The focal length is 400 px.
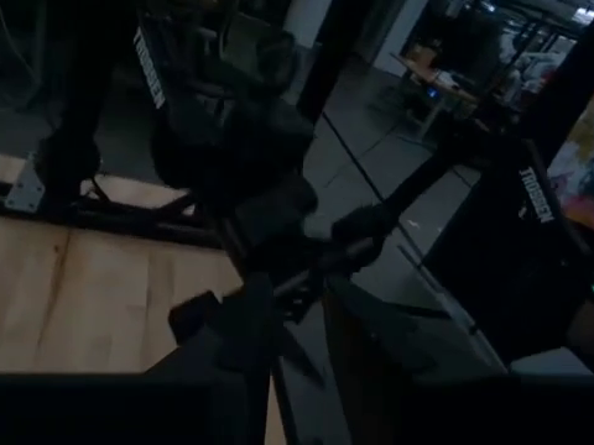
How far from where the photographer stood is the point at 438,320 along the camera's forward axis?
2.464 meters

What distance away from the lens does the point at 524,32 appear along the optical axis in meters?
4.181

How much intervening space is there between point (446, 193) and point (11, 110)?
3866 mm

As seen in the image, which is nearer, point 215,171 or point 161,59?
point 215,171

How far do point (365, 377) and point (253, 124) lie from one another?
26.4 centimetres

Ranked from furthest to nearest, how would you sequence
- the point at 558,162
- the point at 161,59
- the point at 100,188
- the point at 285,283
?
the point at 558,162, the point at 100,188, the point at 161,59, the point at 285,283

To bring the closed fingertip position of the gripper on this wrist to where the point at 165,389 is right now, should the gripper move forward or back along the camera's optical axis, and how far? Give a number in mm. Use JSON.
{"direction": "back", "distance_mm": 76}

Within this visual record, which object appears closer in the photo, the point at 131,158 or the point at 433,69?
the point at 131,158

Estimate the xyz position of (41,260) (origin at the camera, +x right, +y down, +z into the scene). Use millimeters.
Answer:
(-407, 60, 603)

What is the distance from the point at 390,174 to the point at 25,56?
123.74 inches

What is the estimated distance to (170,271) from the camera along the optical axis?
2.304 ft

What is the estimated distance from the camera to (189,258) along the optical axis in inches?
29.53

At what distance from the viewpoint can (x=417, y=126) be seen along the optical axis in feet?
16.686

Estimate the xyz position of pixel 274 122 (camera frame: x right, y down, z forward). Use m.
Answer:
(-0.019, -0.078, 0.315)

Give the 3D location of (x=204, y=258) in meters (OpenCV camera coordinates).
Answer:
(-0.180, 0.071, 0.767)

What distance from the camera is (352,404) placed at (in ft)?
0.278

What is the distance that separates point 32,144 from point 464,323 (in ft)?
8.941

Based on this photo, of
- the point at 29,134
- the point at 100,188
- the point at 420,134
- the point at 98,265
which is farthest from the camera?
the point at 420,134

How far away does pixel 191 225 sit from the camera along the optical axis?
808 mm

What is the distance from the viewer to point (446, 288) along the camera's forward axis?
103.58 inches

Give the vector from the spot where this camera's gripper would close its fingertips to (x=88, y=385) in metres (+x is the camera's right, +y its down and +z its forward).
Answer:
(-0.020, -0.006, -0.076)

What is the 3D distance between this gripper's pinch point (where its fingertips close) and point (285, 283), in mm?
210

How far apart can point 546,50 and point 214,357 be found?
4806 millimetres

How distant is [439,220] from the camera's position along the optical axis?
3711 millimetres

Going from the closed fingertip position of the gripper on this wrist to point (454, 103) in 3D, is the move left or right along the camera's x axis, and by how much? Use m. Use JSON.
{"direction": "right", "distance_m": 1.782}

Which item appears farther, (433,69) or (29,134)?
(433,69)

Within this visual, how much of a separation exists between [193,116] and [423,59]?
17.539 ft
